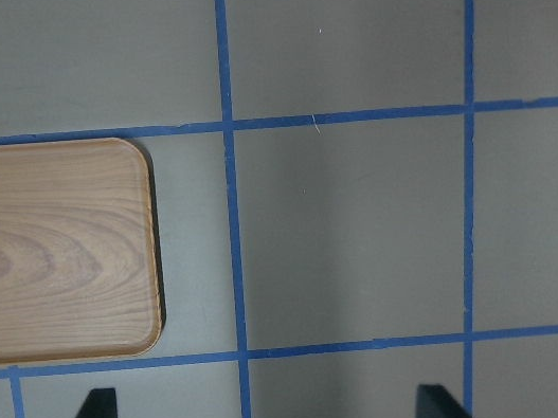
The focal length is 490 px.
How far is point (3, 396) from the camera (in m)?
0.526
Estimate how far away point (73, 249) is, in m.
0.503
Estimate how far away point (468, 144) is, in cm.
50.0
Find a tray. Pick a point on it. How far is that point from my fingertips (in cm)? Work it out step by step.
Where the fingertips would meet: at (263, 399), depth: about 16.0 cm
Tray: at (21, 247), depth: about 50.2 cm
Ahead = object depth - fingertip depth = 50.2 - 16.0 = 34.2 cm
Right of the fingertips: about -22.0 cm
Down from the fingertips: about -3.3 cm
Distance = sqrt(ahead^2 + right^2 + down^2) = sqrt(34.2^2 + (-22.0)^2 + (-3.3)^2) = 40.8 cm
